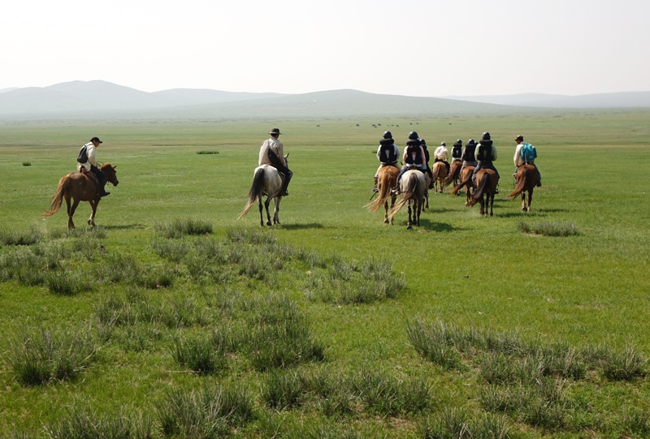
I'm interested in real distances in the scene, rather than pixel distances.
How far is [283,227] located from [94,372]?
1073 centimetres

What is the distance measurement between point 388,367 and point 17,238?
10674 mm

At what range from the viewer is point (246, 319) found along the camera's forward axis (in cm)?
870

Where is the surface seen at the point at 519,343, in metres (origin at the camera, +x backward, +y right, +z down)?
(-7.31, 2.47, 1.58)

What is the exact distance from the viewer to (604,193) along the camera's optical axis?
2477 centimetres

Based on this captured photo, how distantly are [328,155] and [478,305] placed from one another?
41.4 metres

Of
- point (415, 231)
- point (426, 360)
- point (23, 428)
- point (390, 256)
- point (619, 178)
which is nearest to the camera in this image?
point (23, 428)

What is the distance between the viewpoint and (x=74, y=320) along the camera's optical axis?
8.66 m

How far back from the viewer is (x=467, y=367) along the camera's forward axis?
702 centimetres

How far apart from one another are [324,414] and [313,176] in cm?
2900

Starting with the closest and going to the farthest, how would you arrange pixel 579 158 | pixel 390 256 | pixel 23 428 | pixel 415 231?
pixel 23 428
pixel 390 256
pixel 415 231
pixel 579 158

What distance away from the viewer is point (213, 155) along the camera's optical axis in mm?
50375

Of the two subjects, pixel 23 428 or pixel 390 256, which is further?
pixel 390 256

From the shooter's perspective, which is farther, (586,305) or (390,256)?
(390,256)

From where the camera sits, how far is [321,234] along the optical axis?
1603 cm

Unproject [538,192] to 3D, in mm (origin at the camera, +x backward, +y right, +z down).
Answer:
(-25531, 9474, -1191)

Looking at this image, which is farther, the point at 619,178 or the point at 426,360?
the point at 619,178

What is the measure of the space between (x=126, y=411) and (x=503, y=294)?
687 cm

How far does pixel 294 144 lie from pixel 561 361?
65.6 m

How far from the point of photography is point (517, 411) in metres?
5.86

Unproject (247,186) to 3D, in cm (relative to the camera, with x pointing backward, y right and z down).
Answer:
(-3017, -407, -175)

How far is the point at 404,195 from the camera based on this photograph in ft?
54.4

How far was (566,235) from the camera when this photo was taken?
1555cm
